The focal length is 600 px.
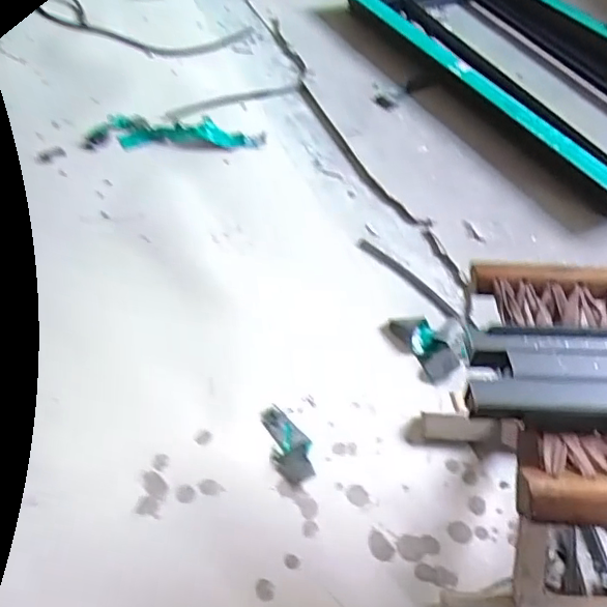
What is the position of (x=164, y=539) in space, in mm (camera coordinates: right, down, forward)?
(-140, 238, 604)

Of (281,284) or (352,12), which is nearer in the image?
(281,284)

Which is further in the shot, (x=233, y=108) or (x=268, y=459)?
(x=233, y=108)

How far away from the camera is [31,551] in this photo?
58.3 cm

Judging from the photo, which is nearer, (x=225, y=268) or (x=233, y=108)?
(x=225, y=268)

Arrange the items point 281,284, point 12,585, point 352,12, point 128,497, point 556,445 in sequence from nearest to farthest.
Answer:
point 556,445, point 12,585, point 128,497, point 281,284, point 352,12

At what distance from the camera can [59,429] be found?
67.0cm

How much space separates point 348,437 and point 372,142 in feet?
1.963

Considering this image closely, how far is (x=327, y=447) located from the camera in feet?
2.247

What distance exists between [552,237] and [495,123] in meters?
0.253

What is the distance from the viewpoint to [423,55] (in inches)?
48.43

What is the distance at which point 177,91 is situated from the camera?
1.269 metres

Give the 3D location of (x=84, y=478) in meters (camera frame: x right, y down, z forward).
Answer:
(-0.234, 0.186, 0.638)

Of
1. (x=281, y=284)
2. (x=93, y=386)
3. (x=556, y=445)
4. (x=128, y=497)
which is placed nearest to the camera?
(x=556, y=445)

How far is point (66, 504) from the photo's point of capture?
618mm

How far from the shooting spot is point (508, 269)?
20.56 inches

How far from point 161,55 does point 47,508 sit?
984 mm

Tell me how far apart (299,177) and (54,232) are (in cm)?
40.4

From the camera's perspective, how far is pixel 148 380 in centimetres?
72.0

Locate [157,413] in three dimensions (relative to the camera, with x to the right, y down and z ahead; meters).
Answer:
(-0.167, 0.127, 0.687)

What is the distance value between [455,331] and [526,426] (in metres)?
0.369

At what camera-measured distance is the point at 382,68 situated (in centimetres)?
125.6

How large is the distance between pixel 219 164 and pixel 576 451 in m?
0.775
